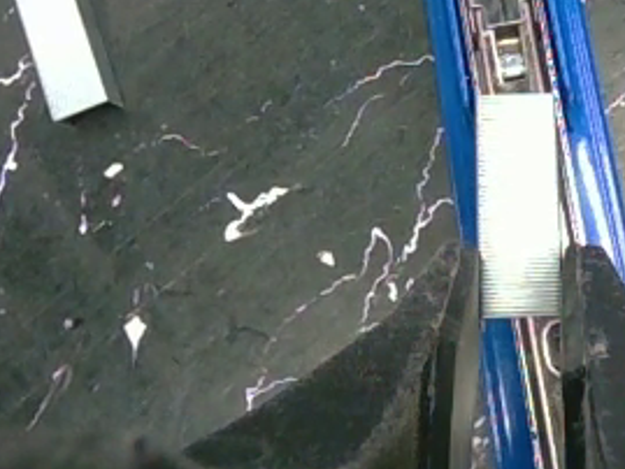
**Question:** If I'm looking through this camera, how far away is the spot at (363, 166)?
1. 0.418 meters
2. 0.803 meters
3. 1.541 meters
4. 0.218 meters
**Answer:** 4.

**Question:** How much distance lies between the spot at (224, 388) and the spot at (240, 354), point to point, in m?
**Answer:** 0.008 meters

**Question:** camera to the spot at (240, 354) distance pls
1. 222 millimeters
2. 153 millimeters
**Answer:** 1.

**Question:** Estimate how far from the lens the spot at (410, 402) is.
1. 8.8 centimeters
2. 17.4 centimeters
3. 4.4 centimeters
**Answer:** 1.

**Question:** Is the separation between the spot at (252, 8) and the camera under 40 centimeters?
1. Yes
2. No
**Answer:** 1.

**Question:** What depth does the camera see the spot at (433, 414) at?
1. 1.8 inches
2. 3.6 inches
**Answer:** 2.

